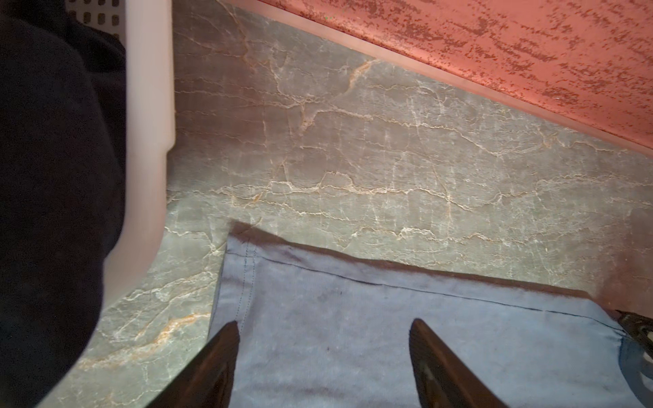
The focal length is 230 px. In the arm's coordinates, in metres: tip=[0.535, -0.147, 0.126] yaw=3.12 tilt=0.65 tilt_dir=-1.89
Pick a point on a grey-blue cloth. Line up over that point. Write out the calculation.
Grey-blue cloth: pixel (325, 310)
Spot straight below the gripper: (294, 284)
Offset right in the picture: about 0.028 m
Offset up in the picture: about -0.022 m
Picture right, in the arm's axes = (cos(yaw), sin(yaw)) = (cos(3.12), sin(3.12)) = (-1.000, 0.022)
Picture up, in the arm's axes = (-sin(yaw), cos(yaw)) = (-0.022, -1.000)
Move = offset right * picture right + offset up * picture up = 0.028 * (-1.000, 0.022) + (-0.022) * (-0.022, -1.000) = (-0.028, 0.023) m
Target = tip + move = (0.535, -0.147) + (-0.028, 0.023) = (0.507, -0.124) m
Distance to move = sqrt((-0.028)^2 + 0.023^2) = 0.036 m
Lined up to begin with (within 0.02 m)? 0.036 >= 0.02, so no
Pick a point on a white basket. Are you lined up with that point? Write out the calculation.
White basket: pixel (141, 23)
Spot straight below the gripper: (294, 284)
Offset right in the picture: about -0.078 m
Offset up in the picture: about 0.122 m
Picture right, in the arm's axes = (cos(yaw), sin(yaw)) = (cos(3.12), sin(3.12)) = (-1.000, 0.022)
Picture up, in the arm's axes = (-sin(yaw), cos(yaw)) = (-0.022, -1.000)
Move = offset right * picture right + offset up * picture up = -0.078 * (-1.000, 0.022) + 0.122 * (-0.022, -1.000) = (0.075, -0.124) m
Target = tip + move = (0.535, -0.147) + (0.075, -0.124) = (0.610, -0.271) m
Distance to move = sqrt(0.075^2 + (-0.124)^2) = 0.145 m
Lined up (within 0.02 m)? 0.145 >= 0.02, so no
